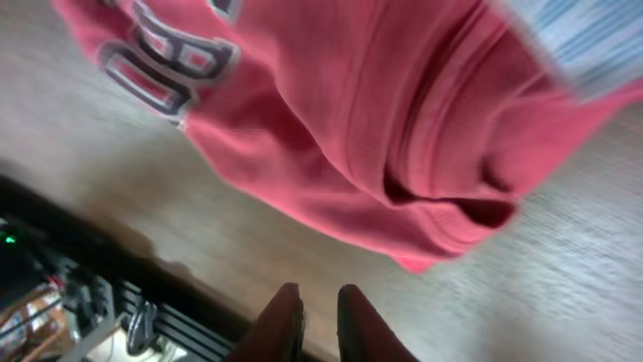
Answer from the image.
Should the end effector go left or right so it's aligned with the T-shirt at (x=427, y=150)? right
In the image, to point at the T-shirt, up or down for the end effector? up
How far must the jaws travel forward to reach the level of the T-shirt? 1.4 inches
